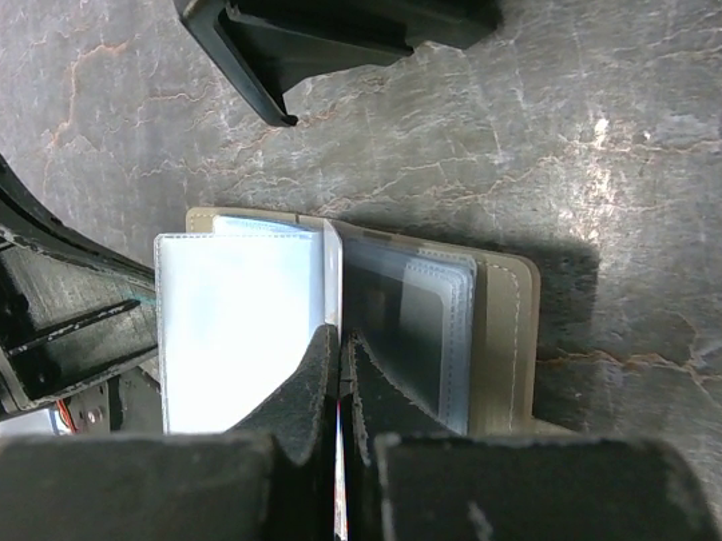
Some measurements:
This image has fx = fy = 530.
1. Distance of point 633,99 relative to point 715,34 (mm)?
18
2. Which is nearer to us in this shot, point 393,314 or point 302,203?
point 393,314
3. Which of point 633,99 and point 344,243 is at the greater distance from the camera?
point 344,243
4. Say the depth of point 715,34. [mm]
104
5. Does point 59,215 appear deeper in the image than point 564,259? Write 1 for yes and 0 for no.
1
6. In the actual world, point 302,203 is how far from point 564,259 (mm)?
97
